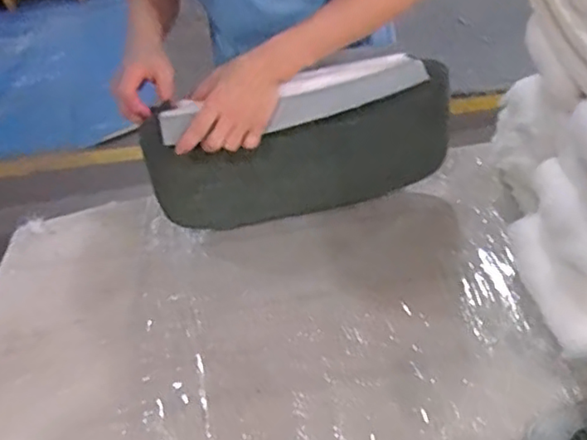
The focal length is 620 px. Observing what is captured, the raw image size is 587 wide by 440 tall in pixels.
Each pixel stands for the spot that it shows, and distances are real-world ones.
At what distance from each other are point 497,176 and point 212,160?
0.465 meters

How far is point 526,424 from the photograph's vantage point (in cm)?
67.1

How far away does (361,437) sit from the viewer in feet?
2.294

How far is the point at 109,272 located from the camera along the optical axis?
92.1cm

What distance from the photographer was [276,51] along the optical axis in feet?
2.632

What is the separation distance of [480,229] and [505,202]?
3.15 inches

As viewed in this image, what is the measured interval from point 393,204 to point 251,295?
0.922ft

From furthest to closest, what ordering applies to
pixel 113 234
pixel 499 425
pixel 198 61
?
pixel 198 61
pixel 113 234
pixel 499 425

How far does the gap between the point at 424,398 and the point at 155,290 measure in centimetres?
39.7

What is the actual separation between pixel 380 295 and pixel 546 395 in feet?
0.844

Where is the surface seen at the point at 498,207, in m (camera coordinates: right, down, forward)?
(0.320, -0.020, 0.968)

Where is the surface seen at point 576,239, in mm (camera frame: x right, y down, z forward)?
(306, 21, 671)

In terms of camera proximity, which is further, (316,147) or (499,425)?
(316,147)

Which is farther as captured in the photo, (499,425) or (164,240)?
(164,240)

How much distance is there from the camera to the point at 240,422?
0.708 metres

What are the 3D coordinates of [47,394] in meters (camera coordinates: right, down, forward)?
(-0.304, 0.216, 0.768)

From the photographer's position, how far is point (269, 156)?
0.904 meters

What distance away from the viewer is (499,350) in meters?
0.754

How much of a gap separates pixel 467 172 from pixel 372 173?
18.1 cm

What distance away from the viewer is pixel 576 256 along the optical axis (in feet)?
2.225

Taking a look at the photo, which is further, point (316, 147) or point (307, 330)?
point (316, 147)

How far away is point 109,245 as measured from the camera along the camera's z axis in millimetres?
975

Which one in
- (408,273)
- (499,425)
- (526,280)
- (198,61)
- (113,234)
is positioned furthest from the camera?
(198,61)
